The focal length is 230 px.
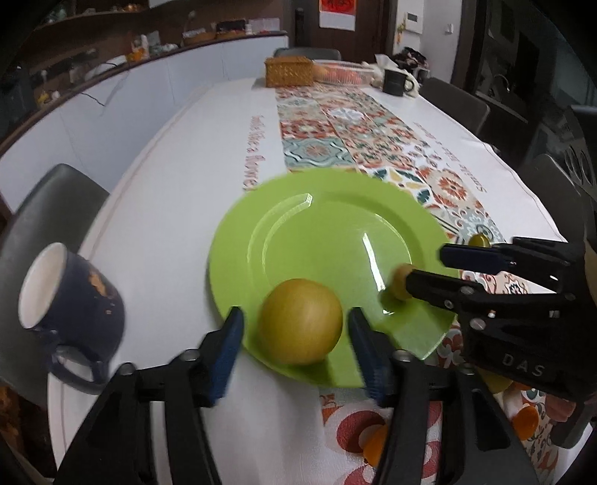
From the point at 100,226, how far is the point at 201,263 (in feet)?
0.657

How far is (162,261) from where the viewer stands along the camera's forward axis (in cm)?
20.4

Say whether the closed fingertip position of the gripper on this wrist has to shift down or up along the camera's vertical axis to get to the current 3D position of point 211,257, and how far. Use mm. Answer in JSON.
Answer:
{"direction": "up", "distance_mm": 32}

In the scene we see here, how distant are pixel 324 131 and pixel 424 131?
259 mm

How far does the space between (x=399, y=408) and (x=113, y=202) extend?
15.83 inches

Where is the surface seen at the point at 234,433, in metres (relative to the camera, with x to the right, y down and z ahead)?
(-0.042, 0.124, 0.118)

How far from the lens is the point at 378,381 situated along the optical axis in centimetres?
6.3

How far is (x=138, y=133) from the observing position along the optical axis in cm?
89.8

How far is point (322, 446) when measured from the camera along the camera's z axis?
11.3 cm

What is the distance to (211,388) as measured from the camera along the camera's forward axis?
61mm

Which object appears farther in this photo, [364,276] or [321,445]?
[364,276]

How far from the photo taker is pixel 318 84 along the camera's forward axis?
0.639m

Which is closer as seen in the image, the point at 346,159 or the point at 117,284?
the point at 117,284

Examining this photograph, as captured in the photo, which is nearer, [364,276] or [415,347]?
[415,347]

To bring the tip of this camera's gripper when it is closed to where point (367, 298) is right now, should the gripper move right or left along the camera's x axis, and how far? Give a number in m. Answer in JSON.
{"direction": "right", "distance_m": 0.057}

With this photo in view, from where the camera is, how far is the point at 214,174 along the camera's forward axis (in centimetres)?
29.1

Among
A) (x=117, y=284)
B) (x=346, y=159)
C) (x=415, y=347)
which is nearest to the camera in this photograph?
(x=415, y=347)

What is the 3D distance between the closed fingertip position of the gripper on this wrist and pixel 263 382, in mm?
61

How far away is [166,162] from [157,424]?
376mm

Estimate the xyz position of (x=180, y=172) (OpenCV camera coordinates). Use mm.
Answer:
(-176, -124, 301)

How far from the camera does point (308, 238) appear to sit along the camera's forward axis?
0.211 meters

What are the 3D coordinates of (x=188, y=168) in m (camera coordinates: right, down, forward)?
(-0.162, -0.130, 0.305)

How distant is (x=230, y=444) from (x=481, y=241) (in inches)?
11.64

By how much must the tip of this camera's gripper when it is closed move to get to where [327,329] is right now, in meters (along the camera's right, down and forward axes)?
(0.014, -0.001, -0.034)

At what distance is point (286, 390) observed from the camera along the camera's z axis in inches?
5.46

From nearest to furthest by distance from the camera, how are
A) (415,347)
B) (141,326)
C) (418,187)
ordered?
(415,347) < (141,326) < (418,187)

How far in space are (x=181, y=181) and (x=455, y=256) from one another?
330mm
